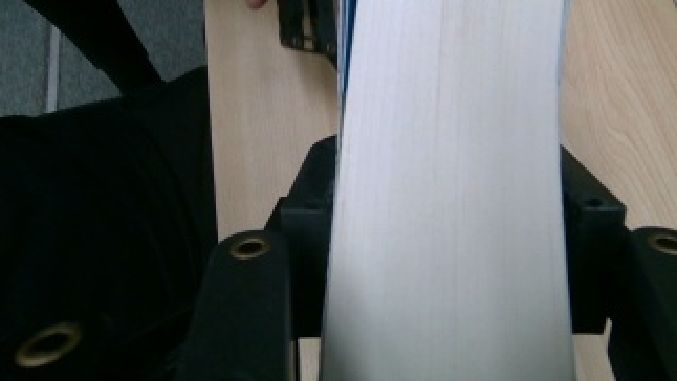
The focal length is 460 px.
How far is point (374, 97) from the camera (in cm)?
7.4
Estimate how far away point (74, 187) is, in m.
0.316
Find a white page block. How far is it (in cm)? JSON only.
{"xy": [455, 137], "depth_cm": 7.3}
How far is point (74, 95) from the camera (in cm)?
99.8
